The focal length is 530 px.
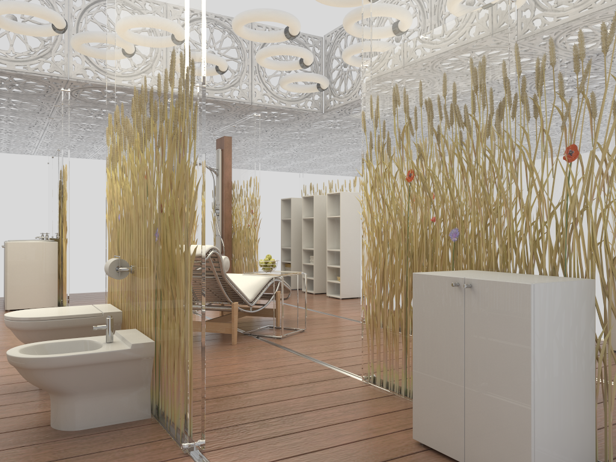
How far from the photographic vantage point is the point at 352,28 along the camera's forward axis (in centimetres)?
550

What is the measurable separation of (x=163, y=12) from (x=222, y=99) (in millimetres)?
5259

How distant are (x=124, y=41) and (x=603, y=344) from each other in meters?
2.95

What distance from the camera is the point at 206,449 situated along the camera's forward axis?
7.25 ft

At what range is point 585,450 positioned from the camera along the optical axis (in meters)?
1.92

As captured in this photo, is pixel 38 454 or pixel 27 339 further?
pixel 27 339

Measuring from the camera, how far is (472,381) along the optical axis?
6.56ft

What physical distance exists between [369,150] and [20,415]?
232cm

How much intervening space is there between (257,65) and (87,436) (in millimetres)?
6462

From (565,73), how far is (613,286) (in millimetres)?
834

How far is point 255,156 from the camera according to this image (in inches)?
303

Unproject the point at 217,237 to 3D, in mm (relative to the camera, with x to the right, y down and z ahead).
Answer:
(-1413, 108, 8325)

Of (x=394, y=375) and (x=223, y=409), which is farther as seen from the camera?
(x=394, y=375)

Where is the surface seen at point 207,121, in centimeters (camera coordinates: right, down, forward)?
(-170, -185, 898)

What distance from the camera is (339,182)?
7938mm

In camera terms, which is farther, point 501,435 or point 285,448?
point 285,448

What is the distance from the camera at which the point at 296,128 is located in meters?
9.58

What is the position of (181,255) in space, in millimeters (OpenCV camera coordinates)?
(-517, 102, 2187)

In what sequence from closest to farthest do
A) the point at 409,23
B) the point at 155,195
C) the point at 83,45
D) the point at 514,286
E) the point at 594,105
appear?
the point at 514,286 → the point at 594,105 → the point at 155,195 → the point at 409,23 → the point at 83,45

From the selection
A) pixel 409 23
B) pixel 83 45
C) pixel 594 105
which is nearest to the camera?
pixel 594 105

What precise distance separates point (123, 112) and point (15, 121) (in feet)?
23.0

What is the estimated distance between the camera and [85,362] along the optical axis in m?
2.38

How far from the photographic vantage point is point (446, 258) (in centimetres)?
262
